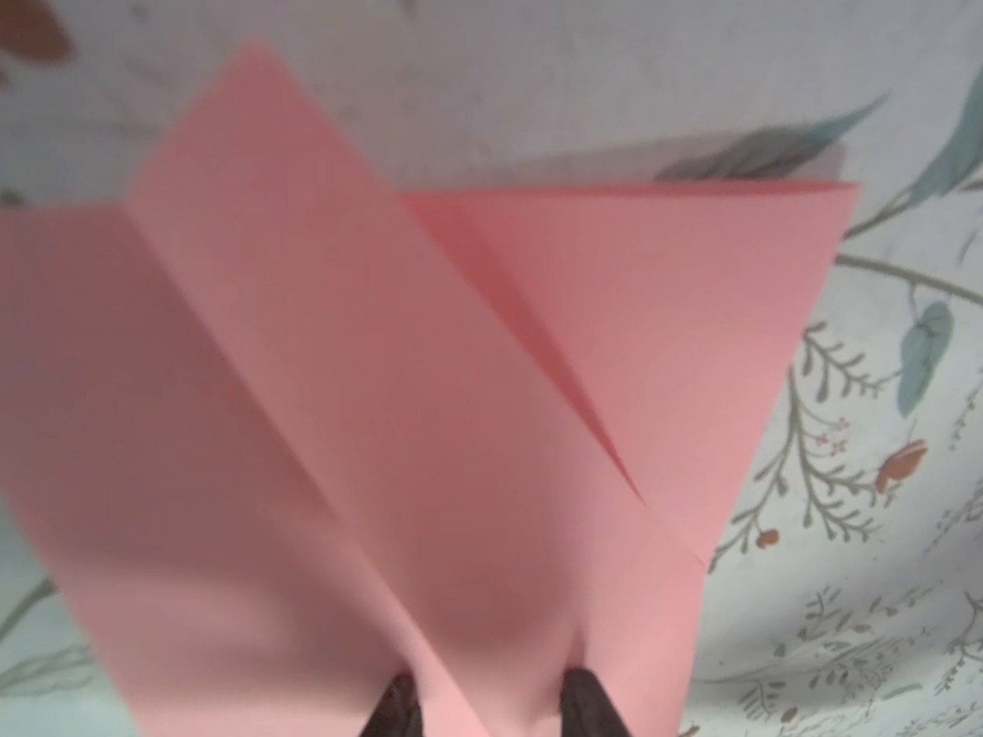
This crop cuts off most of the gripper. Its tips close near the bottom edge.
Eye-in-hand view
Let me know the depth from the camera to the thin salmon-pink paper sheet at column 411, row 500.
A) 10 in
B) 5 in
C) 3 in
C

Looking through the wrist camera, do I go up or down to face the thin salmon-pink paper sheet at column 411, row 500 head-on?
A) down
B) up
B

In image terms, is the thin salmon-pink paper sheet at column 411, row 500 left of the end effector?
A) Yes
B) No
A

